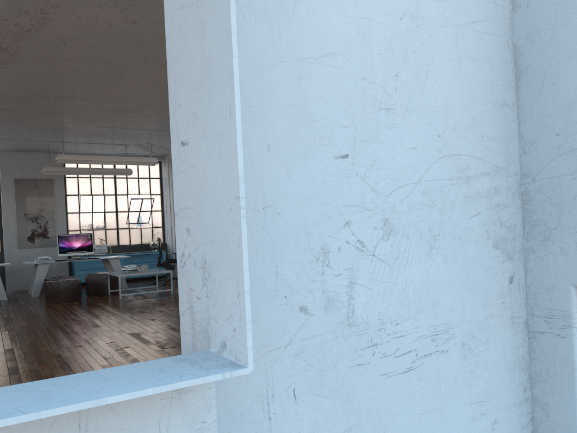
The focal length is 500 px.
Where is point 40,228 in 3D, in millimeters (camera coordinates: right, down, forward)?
(-5938, -43, 11950)

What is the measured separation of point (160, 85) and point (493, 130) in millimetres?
6166

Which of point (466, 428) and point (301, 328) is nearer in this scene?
point (301, 328)

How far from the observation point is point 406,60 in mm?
1588

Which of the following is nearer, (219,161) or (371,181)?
(219,161)

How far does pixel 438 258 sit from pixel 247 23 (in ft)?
3.07

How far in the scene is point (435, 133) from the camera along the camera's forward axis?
5.41 ft

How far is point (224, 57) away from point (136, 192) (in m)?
13.2

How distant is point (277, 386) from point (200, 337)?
337 millimetres

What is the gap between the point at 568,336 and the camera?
69.0 inches

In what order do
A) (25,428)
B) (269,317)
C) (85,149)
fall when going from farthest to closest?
(85,149), (269,317), (25,428)

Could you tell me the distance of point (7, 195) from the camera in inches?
458

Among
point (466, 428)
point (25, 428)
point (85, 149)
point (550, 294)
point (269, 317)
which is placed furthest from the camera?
point (85, 149)

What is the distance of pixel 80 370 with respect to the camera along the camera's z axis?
430 cm

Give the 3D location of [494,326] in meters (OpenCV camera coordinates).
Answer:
(0.74, 0.34, 1.78)

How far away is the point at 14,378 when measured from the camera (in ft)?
13.7

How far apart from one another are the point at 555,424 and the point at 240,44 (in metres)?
1.69

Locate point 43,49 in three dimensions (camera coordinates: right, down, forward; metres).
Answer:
(-2.74, -2.02, 5.58)

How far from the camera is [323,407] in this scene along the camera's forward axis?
139cm

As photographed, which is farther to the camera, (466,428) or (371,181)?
(466,428)

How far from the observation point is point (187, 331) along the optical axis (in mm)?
1146

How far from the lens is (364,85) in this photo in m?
1.50

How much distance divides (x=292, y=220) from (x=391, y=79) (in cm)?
57
